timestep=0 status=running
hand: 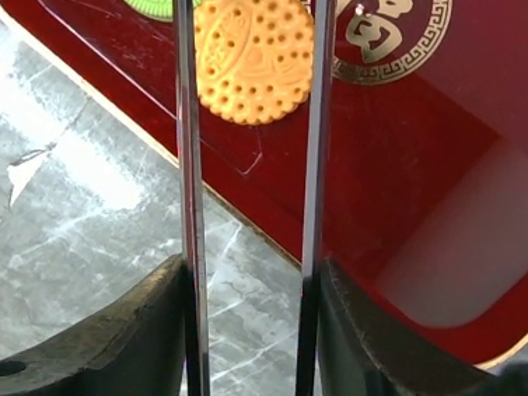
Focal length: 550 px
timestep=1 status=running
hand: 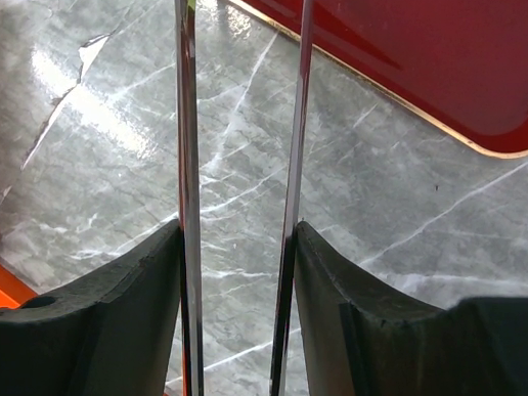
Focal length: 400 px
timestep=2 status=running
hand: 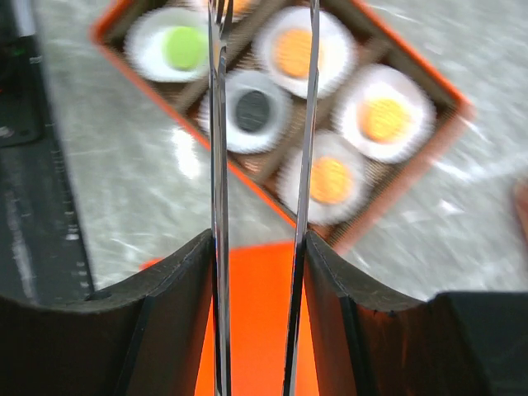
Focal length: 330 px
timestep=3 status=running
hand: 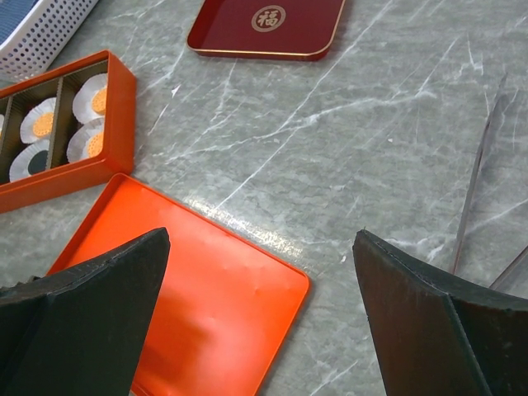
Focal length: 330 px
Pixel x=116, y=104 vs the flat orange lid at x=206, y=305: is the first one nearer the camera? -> no
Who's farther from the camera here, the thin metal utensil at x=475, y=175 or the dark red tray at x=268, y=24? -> the dark red tray
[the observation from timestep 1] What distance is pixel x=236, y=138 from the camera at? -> 23.0 centimeters
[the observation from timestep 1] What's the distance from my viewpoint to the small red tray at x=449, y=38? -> 20.4 centimeters
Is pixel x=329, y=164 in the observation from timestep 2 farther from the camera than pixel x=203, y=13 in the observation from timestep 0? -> yes
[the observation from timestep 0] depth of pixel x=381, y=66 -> 19.5 centimeters
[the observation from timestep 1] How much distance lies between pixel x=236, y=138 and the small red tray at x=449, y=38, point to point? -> 12.4 centimeters
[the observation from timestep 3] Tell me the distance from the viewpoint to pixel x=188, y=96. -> 49.8 centimeters
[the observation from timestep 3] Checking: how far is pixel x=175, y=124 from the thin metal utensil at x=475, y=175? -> 39.6 centimeters
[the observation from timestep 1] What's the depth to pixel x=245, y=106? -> 22.4 centimeters
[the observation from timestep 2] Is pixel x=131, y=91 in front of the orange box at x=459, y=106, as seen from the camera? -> no
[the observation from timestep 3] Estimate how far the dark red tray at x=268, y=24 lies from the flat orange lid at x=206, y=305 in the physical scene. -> 42.0 centimeters
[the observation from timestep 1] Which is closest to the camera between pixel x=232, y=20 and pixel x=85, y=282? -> pixel x=85, y=282
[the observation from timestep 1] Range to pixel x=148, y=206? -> 24.7 centimeters
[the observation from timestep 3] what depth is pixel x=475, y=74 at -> 38.6 centimeters
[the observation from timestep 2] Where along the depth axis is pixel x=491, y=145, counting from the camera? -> 35.6 centimeters
